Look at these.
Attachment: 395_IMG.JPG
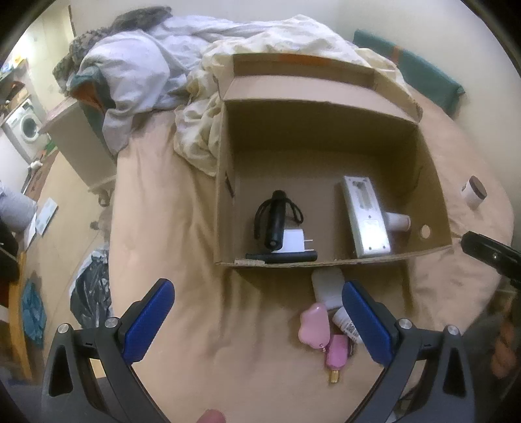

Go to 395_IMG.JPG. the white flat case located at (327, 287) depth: 22 centimetres
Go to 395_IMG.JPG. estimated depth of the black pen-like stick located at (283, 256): 21 centimetres
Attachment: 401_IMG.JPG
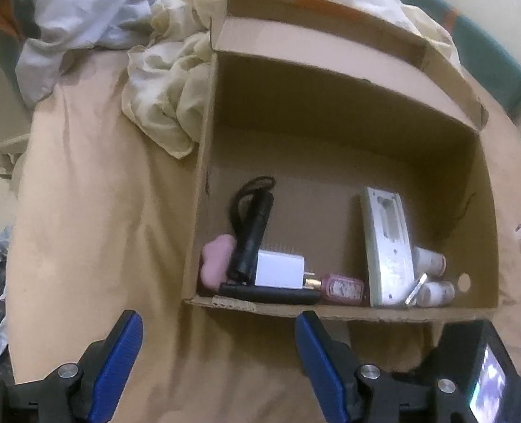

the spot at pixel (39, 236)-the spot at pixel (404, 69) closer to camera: The spot at pixel (39, 236)
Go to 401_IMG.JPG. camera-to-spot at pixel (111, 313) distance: 20 centimetres
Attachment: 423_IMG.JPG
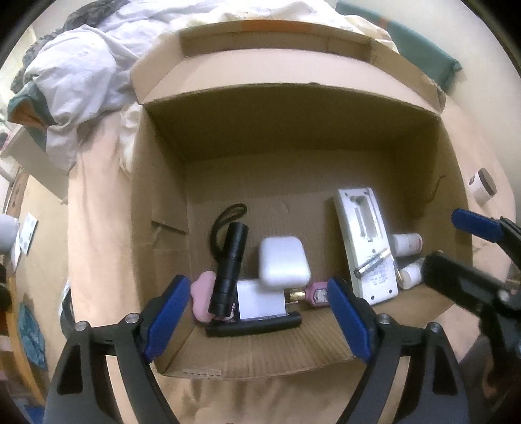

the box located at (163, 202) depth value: 14 centimetres
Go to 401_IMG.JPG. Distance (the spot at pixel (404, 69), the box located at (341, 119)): 14 centimetres
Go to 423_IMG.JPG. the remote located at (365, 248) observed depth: 17 centimetres
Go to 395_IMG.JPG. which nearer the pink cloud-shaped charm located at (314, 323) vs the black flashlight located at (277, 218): The pink cloud-shaped charm
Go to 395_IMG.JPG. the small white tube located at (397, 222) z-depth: 24 centimetres
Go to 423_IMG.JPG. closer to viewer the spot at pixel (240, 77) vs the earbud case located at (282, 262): The spot at pixel (240, 77)
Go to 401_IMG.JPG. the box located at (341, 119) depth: 26 centimetres
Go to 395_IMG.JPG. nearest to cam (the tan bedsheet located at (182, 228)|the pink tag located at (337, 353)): The pink tag
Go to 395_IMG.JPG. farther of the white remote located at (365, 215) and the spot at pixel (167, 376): The white remote located at (365, 215)
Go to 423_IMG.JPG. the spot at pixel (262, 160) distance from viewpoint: 21 centimetres
